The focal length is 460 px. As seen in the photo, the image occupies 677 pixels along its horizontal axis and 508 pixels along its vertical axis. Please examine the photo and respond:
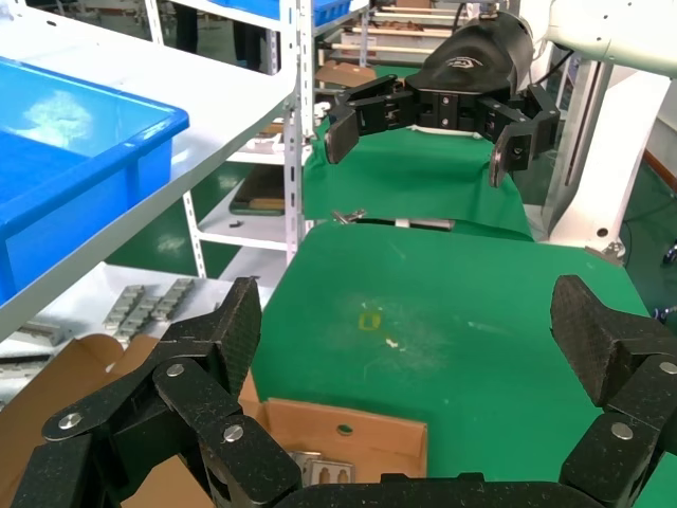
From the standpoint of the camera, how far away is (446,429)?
526 mm

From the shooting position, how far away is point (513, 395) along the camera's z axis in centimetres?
56.6

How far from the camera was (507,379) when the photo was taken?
0.588m

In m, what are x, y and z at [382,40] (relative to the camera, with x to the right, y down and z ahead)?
(0.262, -1.251, 2.696)

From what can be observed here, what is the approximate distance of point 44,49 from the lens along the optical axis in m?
0.650

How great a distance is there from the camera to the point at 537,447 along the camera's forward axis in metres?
0.506

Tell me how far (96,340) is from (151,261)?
1739mm

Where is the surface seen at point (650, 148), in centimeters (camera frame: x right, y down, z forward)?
(244.8, -83.0, 342.6)

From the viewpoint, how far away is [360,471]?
0.479 m

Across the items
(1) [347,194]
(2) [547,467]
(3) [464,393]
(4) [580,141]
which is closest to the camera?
(2) [547,467]

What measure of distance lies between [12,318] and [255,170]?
6.557 feet

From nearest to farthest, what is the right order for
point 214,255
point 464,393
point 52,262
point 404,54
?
point 52,262
point 464,393
point 214,255
point 404,54

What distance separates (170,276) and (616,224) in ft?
5.556

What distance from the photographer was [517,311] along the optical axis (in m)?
0.700

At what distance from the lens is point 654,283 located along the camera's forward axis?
2.153 m

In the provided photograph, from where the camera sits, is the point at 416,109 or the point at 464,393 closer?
the point at 416,109

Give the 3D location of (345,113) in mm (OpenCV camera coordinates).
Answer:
(5, -93, 306)

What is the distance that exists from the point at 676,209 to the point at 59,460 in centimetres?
354.1

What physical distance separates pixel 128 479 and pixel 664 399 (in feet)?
0.384

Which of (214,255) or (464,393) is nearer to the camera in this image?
(464,393)

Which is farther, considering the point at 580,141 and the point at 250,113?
the point at 580,141

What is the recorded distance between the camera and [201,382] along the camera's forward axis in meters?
0.105

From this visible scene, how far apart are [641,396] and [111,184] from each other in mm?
359
